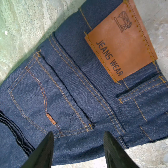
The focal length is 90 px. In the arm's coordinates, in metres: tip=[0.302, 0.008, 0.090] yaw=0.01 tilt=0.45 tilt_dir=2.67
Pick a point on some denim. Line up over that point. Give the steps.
Denim: at (71, 87)
Where the gripper would land: (92, 106)
Gap right in the picture: about -0.036 m
Gap up in the picture: about 0.027 m
Picture right, in the arm's axes = (cos(yaw), sin(yaw)) = (cos(0.01), sin(0.01)) = (1.000, 0.010)
Picture up, in the arm's axes = (-sin(yaw), cos(yaw)) = (-0.010, 1.000)
Move = gap right * picture right + gap up * picture up = -0.036 * (1.000, 0.010) + 0.027 * (-0.010, 1.000) = (-0.036, 0.027) m
Target = tip + move = (0.302, 0.008) + (-0.036, 0.027) = (0.266, 0.035) m
Length of the move = sqrt((-0.036)^2 + 0.027^2) = 0.045 m
Lined up already (within 0.02 m)? 0.045 >= 0.02, so no
